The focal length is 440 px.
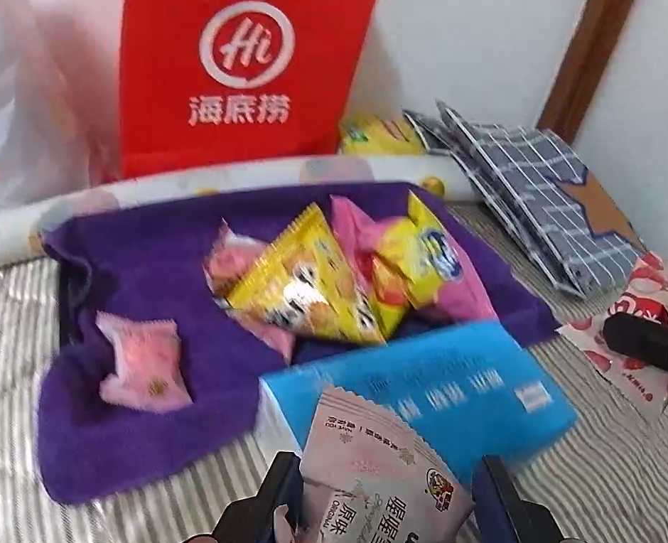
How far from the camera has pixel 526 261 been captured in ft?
1.485

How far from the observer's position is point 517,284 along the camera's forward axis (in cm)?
33.4

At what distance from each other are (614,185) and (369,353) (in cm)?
65.5

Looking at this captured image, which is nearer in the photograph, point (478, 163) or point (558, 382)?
point (558, 382)

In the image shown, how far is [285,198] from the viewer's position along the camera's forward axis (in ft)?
1.294

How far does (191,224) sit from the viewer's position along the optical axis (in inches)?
14.05

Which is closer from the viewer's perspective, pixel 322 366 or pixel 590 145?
pixel 322 366

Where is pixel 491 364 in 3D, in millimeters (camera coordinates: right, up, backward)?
(86, -50, -225)

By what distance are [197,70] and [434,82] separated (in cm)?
37.6

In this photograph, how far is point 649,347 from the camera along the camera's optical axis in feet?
0.490

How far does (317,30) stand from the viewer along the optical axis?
372 millimetres

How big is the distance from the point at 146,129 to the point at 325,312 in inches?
10.65

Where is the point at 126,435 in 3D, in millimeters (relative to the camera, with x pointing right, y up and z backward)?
(-101, -72, -181)

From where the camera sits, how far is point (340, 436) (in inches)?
3.95

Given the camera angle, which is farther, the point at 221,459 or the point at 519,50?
the point at 519,50

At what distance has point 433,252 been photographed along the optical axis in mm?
272

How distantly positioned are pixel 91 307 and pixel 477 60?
2.011ft

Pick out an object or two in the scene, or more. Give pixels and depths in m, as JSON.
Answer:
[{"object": "blue box", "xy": [437, 389], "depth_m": 0.203}, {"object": "purple cloth", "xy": [131, 424], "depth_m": 0.184}, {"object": "pale pink snack packet", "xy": [373, 538], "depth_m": 0.078}]
